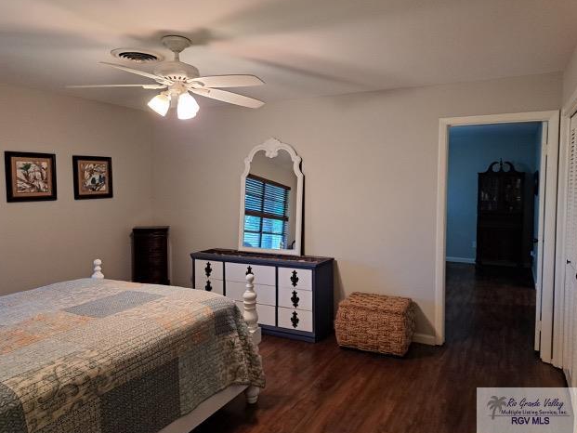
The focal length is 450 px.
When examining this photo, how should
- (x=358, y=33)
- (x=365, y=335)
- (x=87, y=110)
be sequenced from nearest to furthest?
1. (x=358, y=33)
2. (x=365, y=335)
3. (x=87, y=110)

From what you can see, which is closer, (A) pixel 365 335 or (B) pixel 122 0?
(B) pixel 122 0

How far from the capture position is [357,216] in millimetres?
4158

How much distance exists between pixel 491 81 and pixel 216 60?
7.06ft

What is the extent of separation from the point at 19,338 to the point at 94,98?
2.98 meters

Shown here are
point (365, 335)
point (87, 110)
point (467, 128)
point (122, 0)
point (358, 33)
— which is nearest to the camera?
point (122, 0)

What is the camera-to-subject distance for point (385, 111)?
3.98 meters

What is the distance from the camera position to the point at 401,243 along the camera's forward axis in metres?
3.98

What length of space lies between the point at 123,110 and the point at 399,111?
113 inches

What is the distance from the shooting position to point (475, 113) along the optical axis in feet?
11.9

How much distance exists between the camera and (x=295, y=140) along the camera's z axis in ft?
14.5

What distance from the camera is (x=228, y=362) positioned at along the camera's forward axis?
2.59 metres

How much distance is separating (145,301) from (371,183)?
2295 mm

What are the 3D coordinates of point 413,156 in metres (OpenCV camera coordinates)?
(1.08, -0.52, 3.89)

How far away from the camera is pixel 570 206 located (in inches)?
120

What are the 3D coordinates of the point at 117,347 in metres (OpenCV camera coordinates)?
(-0.74, 0.57, 1.97)

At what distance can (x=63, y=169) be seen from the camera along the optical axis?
4.19m

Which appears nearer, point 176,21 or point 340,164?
point 176,21

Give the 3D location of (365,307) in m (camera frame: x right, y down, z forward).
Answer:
(0.64, 0.75, 3.71)

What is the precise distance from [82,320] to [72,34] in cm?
157

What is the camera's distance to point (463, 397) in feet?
9.66

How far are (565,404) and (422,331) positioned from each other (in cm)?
127

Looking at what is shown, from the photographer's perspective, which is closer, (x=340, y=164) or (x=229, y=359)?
(x=229, y=359)
